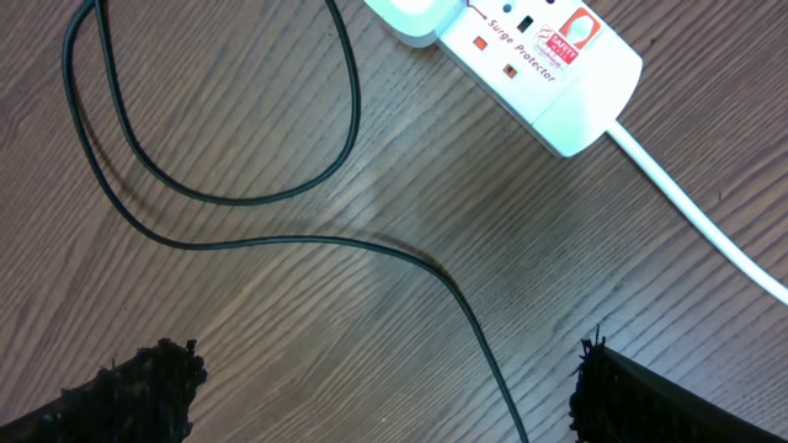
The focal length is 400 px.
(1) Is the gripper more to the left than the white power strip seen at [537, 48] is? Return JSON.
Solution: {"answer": true}
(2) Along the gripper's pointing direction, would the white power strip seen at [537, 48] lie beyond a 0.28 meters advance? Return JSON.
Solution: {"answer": false}
